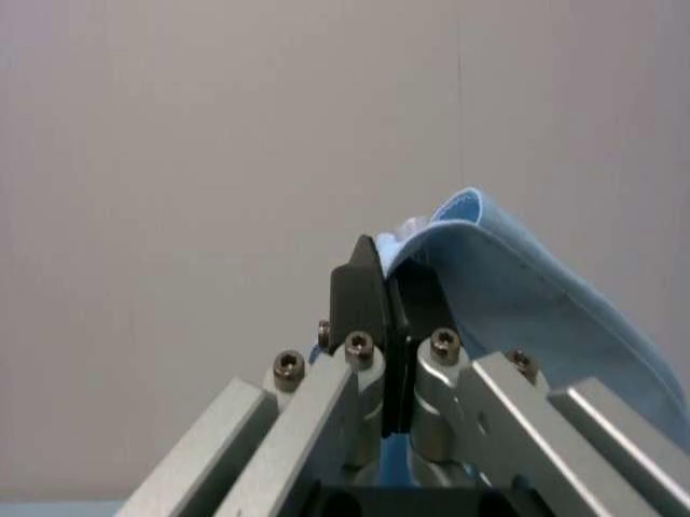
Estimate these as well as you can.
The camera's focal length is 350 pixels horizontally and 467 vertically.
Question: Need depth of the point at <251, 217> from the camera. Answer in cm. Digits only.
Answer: 58.1

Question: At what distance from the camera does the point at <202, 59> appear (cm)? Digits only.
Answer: 55.5

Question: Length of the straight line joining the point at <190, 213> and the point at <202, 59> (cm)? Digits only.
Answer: 18.7

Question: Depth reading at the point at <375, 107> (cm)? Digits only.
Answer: 55.2

